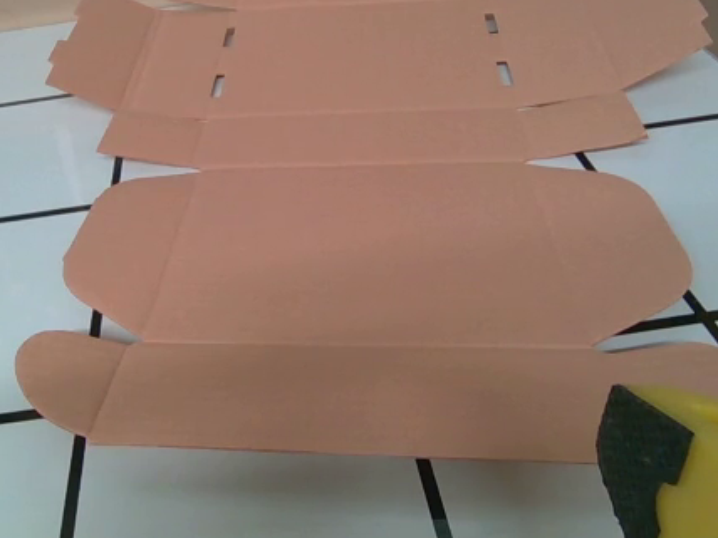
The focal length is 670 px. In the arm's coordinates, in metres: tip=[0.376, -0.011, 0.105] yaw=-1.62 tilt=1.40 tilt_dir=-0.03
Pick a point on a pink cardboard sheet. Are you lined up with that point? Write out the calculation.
Pink cardboard sheet: pixel (383, 225)
Where the gripper would land if lowered vertically: below the image
Offset right in the image ≈ 0.032 m
Offset up in the image ≈ 0.143 m
Image right, in the arm's axes = (cos(yaw), sin(yaw)) = (cos(-1.62), sin(-1.62)) = (-0.049, -0.999)
Image up, in the arm's axes = (-sin(yaw), cos(yaw)) = (0.999, -0.049)
Move = offset right · image right + offset up · image up = 0.032 · (-0.049, -0.999) + 0.143 · (0.999, -0.049) = (0.141, -0.039) m
Goal = tip + move = (0.376, -0.011) + (0.141, -0.039) = (0.517, -0.050) m
Distance to move = √(0.141² + (-0.039)²) = 0.146 m
Lined up (within 0.02 m)? 0.146 ≥ 0.02, so no
